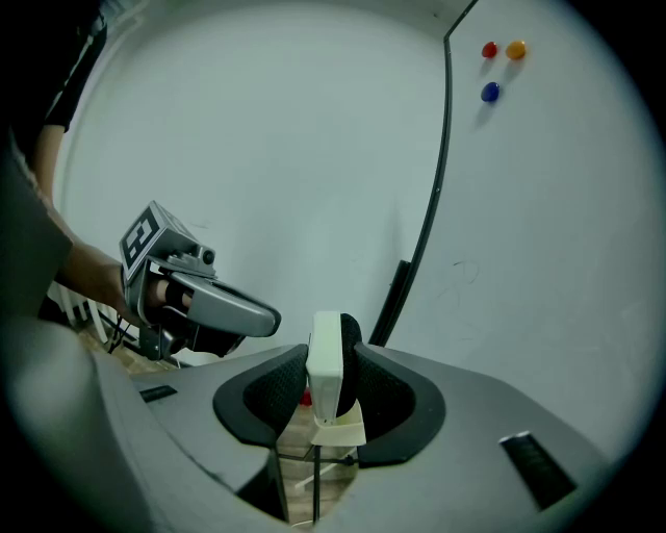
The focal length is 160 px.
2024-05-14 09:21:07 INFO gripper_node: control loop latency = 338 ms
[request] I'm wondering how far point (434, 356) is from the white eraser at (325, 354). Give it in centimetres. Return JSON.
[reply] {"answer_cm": 12.2}
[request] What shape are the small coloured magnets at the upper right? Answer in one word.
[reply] Round
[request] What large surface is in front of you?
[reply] A whiteboard
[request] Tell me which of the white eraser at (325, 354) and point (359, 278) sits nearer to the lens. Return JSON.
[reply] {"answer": "white eraser at (325, 354)"}
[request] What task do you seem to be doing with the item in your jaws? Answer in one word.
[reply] Erasing
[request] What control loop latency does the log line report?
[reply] 338 ms
